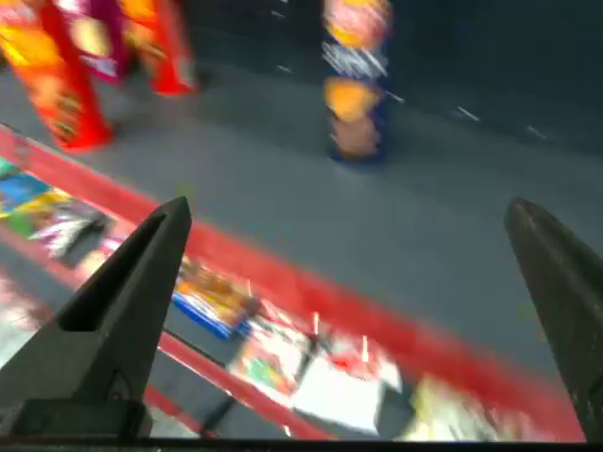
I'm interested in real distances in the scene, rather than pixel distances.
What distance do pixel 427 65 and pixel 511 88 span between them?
0.332 ft

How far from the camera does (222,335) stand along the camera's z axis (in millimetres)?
769

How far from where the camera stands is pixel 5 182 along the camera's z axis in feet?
3.648

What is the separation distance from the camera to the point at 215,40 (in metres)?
0.667

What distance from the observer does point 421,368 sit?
1.015 ft

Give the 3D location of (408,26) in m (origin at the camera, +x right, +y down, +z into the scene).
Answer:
(0.129, -0.237, 0.488)

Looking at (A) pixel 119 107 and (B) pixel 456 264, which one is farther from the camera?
(A) pixel 119 107

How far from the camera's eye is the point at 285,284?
356mm

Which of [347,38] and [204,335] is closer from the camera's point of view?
[347,38]

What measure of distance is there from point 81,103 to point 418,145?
0.380m

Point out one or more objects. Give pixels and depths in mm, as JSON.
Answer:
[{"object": "blue can", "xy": [356, 82], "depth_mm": 376}]

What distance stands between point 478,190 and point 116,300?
1.264 feet

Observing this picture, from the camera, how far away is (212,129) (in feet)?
1.663

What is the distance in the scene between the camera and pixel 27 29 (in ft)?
1.311

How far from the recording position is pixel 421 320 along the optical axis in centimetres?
30.3

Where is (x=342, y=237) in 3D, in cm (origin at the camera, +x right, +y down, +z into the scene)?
(3.7, 1.1, 36.7)

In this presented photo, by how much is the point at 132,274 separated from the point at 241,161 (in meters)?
0.371

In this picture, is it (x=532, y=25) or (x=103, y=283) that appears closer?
(x=103, y=283)
